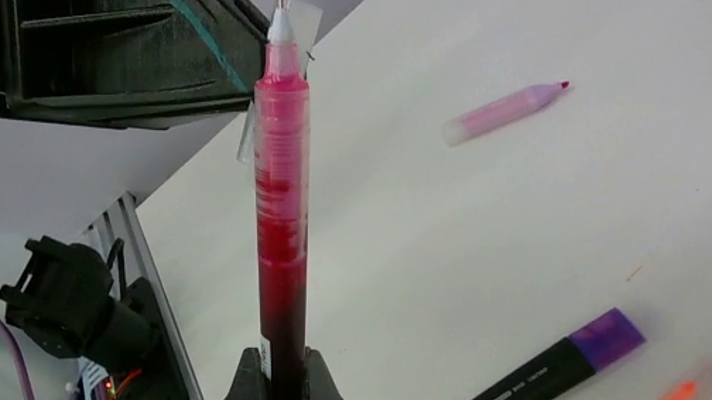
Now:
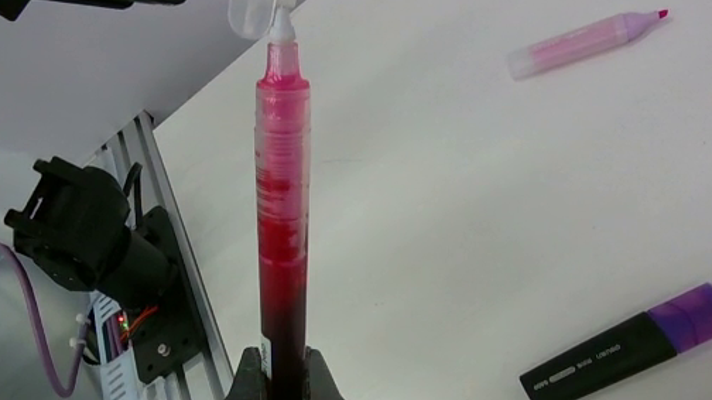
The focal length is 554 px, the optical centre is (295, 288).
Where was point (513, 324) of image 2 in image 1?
[458, 358]
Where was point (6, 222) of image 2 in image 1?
[0, 296]
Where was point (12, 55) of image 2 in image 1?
[4, 150]
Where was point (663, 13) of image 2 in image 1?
[565, 84]
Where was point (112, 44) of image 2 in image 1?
[95, 135]
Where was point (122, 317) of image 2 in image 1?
[109, 382]
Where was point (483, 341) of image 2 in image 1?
[434, 376]
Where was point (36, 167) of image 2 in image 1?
[27, 246]
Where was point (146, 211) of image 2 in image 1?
[130, 282]
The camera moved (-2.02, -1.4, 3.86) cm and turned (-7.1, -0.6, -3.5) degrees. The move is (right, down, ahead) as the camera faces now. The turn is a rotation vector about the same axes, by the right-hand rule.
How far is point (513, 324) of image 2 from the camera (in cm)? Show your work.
In image 1: (458, 358)
Lens distortion: small
Corrected for the turn = (458, 358) rotated by (7.1, 0.6, 3.5) degrees = (460, 299)
Disparity in x = 460 - 513 = -53 px
Pixels from centre = 460 - 295 = 165 px
Depth = (focal length * move right - pixels from centre * move ahead) / disparity = (554 * (-2.02) - 165 * 3.86) / (-53) = (-1119.08 - 636.9) / (-53) = -1755.98 / (-53) = 33.1 cm
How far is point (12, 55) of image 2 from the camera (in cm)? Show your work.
In image 1: (4, 150)
Lens distortion: small
Corrected for the turn = (4, 150) rotated by (7.1, 0.6, 3.5) degrees = (11, 57)
Disparity in y = 57 - 55 = 2 px, too small to triangulate
Estimated depth: about 63.3 cm
